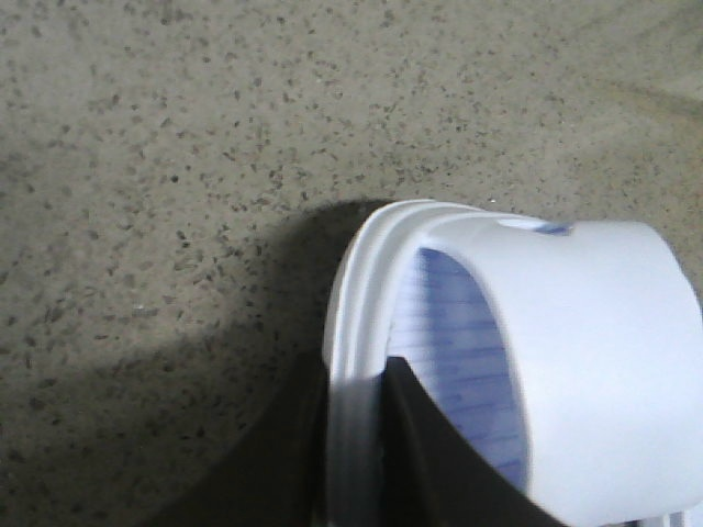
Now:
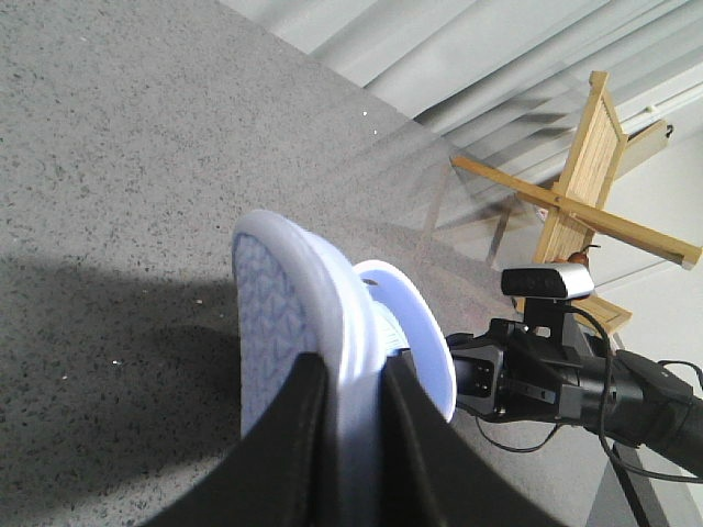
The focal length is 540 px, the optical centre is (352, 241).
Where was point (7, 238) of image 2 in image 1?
[309, 80]
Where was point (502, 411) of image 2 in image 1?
out of view
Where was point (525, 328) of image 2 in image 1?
out of view
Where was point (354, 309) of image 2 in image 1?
moved
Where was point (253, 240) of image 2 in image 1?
moved
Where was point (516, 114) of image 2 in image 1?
out of view
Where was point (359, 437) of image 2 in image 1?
moved
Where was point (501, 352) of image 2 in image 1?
out of view
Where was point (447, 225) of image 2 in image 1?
out of view
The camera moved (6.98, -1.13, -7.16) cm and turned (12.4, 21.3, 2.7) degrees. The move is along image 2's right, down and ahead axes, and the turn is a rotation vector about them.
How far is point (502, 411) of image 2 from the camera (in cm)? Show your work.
Match in image 1: out of view, so can't triangulate
Estimated depth: about 38.1 cm
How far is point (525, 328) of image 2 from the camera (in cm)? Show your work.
Match in image 1: out of view, so can't triangulate
Estimated depth: about 40.7 cm
